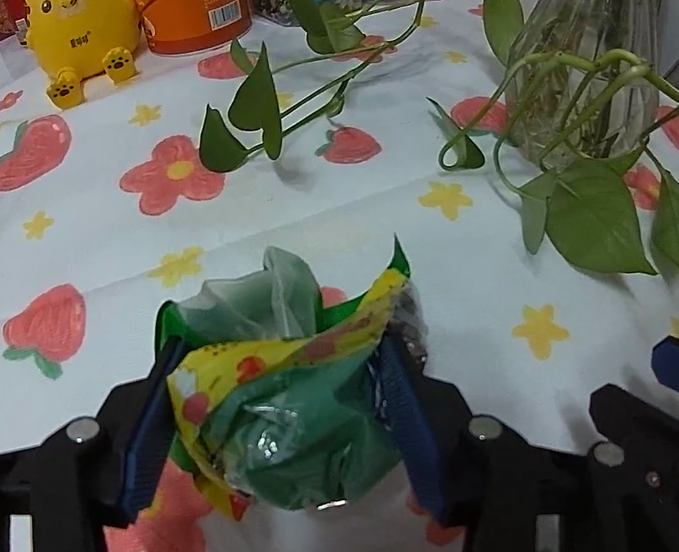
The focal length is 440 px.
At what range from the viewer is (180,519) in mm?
129

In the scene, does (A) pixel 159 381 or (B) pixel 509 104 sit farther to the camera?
(B) pixel 509 104

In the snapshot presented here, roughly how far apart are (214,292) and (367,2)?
14.35 inches

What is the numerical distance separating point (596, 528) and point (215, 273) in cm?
17.3

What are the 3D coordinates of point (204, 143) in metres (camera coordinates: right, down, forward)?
(-0.078, -0.077, 0.239)

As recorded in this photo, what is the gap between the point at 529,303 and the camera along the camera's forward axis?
0.582ft

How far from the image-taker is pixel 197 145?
0.801 feet

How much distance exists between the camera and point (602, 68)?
0.410ft

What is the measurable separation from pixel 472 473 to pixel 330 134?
0.693 feet

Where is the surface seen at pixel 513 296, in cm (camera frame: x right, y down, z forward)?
(7.5, 1.0, 18.0)

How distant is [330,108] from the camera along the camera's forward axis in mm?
259

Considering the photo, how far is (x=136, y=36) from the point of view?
12.22 inches

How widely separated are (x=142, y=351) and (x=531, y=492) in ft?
0.505

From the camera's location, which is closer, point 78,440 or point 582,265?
point 78,440

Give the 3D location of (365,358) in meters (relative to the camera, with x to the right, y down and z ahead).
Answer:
(0.006, 0.020, 0.105)

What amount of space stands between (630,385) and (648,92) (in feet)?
0.466

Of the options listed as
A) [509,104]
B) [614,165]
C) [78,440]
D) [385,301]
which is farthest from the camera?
[509,104]

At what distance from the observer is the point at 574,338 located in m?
0.167

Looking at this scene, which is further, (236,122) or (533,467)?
(236,122)

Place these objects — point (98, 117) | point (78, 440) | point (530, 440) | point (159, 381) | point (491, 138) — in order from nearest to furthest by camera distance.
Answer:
1. point (78, 440)
2. point (159, 381)
3. point (530, 440)
4. point (491, 138)
5. point (98, 117)

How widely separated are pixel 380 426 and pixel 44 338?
0.160 metres

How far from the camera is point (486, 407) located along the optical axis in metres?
0.153

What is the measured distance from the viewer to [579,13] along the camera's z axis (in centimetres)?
15.9
